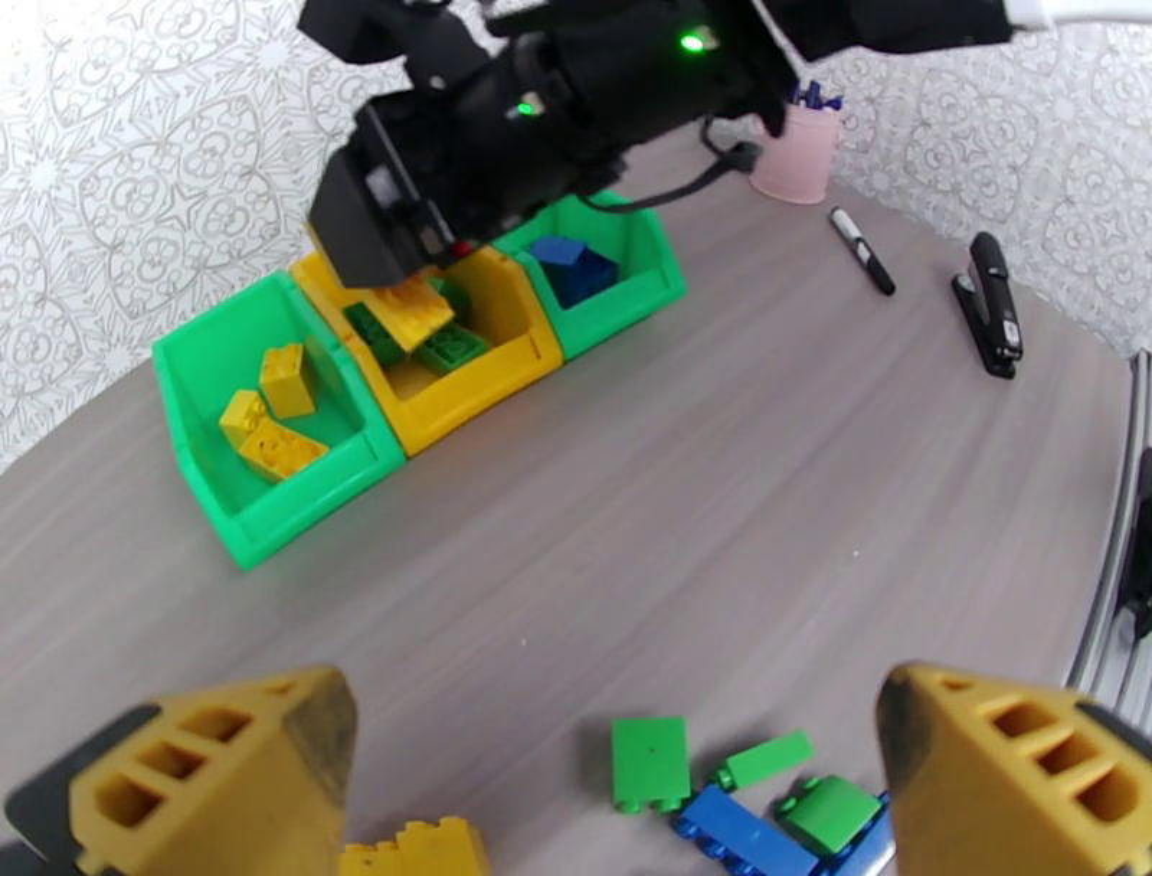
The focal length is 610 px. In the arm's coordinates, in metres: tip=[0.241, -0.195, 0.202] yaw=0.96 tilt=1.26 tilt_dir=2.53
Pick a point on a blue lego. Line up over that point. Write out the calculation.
Blue lego: at (729, 834)
Where the gripper would land: (596, 824)
Gap right in the image: about 0.054 m
Gap up in the image: about -0.011 m
Image right, in the arm's axes = (cos(yaw), sin(yaw)) = (cos(0.96), sin(0.96)) = (0.574, 0.819)
Image up, in the arm's axes = (-sin(yaw), cos(yaw)) = (-0.819, 0.574)
Move = gap right * image right + gap up * image up = 0.054 * (0.574, 0.819) + (-0.011) * (-0.819, 0.574) = (0.040, 0.038) m
Goal = tip + move = (0.241, -0.195) + (0.040, 0.038) = (0.281, -0.157) m
Length of the move = sqrt(0.040^2 + 0.038^2) = 0.055 m
Already lined up (within 0.02 m)? 0.055 >= 0.02, so no
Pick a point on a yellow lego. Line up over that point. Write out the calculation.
Yellow lego: at (285, 381)
Where the gripper would land: (596, 824)
Gap right in the image: about -0.212 m
Gap up in the image: about 0.246 m
Image right, in the arm's axes = (cos(yaw), sin(yaw)) = (cos(0.96), sin(0.96)) = (0.574, 0.819)
Image up, in the arm's axes = (-sin(yaw), cos(yaw)) = (-0.819, 0.574)
Move = gap right * image right + gap up * image up = -0.212 * (0.574, 0.819) + 0.246 * (-0.819, 0.574) = (-0.323, -0.032) m
Goal = tip + move = (0.241, -0.195) + (-0.323, -0.032) = (-0.082, -0.227) m
Length of the move = sqrt((-0.323)^2 + (-0.032)^2) = 0.325 m
Already lined up (within 0.02 m)? 0.325 >= 0.02, so no
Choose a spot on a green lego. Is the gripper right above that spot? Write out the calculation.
Green lego: at (650, 747)
Where the gripper would land: (596, 824)
Gap right in the image: about 0.022 m
Gap up in the image: about 0.033 m
Image right, in the arm's axes = (cos(yaw), sin(yaw)) = (cos(0.96), sin(0.96)) = (0.574, 0.819)
Image up, in the arm's axes = (-sin(yaw), cos(yaw)) = (-0.819, 0.574)
Move = gap right * image right + gap up * image up = 0.022 * (0.574, 0.819) + 0.033 * (-0.819, 0.574) = (-0.014, 0.037) m
Goal = tip + move = (0.241, -0.195) + (-0.014, 0.037) = (0.227, -0.158) m
Length of the move = sqrt((-0.014)^2 + 0.037^2) = 0.040 m
Lined up (within 0.02 m)? 0.040 >= 0.02, so no
